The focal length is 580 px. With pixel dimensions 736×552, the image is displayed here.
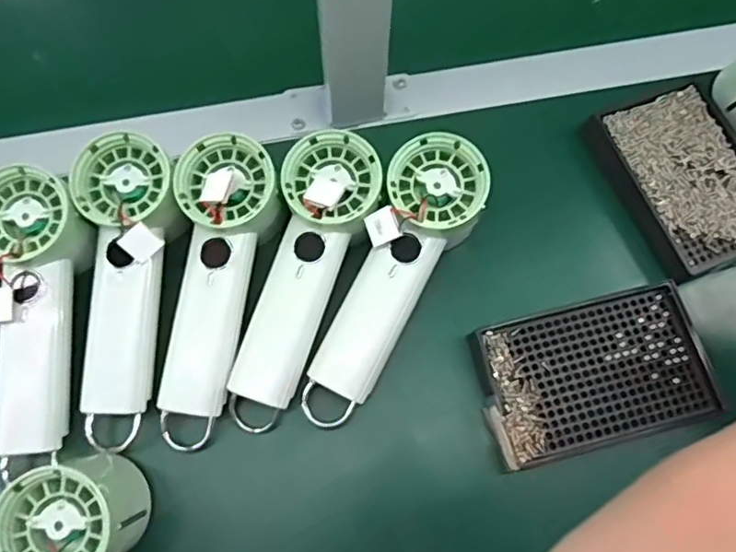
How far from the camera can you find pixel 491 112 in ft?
1.495

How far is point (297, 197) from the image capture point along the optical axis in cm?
37.0

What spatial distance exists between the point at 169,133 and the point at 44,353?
0.620 ft

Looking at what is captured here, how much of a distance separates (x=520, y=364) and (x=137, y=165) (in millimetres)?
282

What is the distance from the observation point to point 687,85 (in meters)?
0.440

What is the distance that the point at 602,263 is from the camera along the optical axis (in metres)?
0.427

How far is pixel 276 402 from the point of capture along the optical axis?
35.8 centimetres

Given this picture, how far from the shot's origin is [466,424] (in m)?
0.402

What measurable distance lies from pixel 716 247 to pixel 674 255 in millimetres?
31

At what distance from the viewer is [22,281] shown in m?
0.368

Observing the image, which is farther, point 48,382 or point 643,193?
point 643,193

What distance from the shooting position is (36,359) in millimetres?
363

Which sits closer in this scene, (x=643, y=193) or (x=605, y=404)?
(x=605, y=404)

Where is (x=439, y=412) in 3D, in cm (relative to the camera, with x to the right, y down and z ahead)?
(5.0, 9.4, 40.5)

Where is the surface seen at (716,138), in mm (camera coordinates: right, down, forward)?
(255, -101, 429)

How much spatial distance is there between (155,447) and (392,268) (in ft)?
0.625

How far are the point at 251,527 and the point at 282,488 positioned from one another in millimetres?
31

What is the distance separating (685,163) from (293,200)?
0.287 m

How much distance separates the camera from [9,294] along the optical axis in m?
0.360

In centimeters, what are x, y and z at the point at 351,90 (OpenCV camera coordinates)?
(-1.2, -13.1, 41.0)
